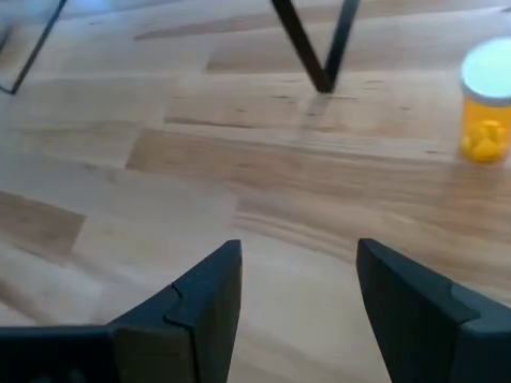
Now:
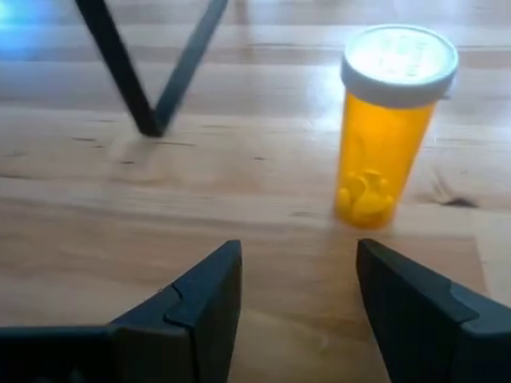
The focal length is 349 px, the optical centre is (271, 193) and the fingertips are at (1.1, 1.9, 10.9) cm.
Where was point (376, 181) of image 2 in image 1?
[493, 131]
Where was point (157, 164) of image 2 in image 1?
[331, 115]
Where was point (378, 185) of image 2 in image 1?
[495, 133]
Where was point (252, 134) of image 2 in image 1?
[401, 87]
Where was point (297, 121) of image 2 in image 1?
[437, 73]
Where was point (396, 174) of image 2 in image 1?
[509, 128]
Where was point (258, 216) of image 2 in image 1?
[403, 153]
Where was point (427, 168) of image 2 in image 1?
out of view
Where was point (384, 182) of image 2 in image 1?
[501, 132]
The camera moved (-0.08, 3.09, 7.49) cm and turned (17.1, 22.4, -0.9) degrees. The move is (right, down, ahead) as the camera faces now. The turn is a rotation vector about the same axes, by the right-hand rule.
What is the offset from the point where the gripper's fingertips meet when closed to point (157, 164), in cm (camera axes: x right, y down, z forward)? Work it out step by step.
Match in image 1: (331, 115)
Lens distortion: small
With the camera's turn undone = (331, 115) rotated by (-17.1, -22.4, 0.9) degrees = (192, 221)
Disparity in y = 221 - 164 = 57 px
Pixels from centre = 221 - 193 = 28 px
Depth = (focal length * move down - pixels from centre * move ahead) / disparity = (349 * 3.09 - 28 * 7.49) / 57 = (1078.41 - 209.72) / 57 = 868.69 / 57 = 15.2 cm
Right of the camera = (x - centre x) * depth / focal length = (157 - 271) * 15.2 / 349 = -5.0 cm
Down from the camera = (y - centre y) * depth / focal length = (164 - 193) * 15.2 / 349 = -1.3 cm
From the fingertips = (right, down, depth) - fingertips = (-5.0, -1.3, 15.2) - (1.1, 1.9, 10.9) = (-6.1, -3.2, 4.3) cm
Would closing now pinch that exact spot? no
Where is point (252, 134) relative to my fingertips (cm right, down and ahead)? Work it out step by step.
Match in image 1: (401, 87)
Lens distortion: small
With the camera's turn undone = (401, 87) rotated by (-17.1, -22.4, 0.9) degrees = (257, 199)
Disparity in y = 199 - 134 = 65 px
Pixels from centre = 199 - 193 = 6 px
Depth = (focal length * move down - pixels from centre * move ahead) / disparity = (349 * 3.09 - 6 * 7.49) / 65 = (1078.41 - 44.94) / 65 = 1033.47 / 65 = 15.9 cm
Right of the camera = (x - centre x) * depth / focal length = (252 - 271) * 15.9 / 349 = -0.9 cm
Down from the camera = (y - centre y) * depth / focal length = (134 - 193) * 15.9 / 349 = -2.7 cm
From the fingertips = (right, down, depth) - fingertips = (-0.9, -2.7, 15.9) - (1.1, 1.9, 10.9) = (-2.0, -4.6, 5.0) cm
Would closing now pinch that exact spot? no
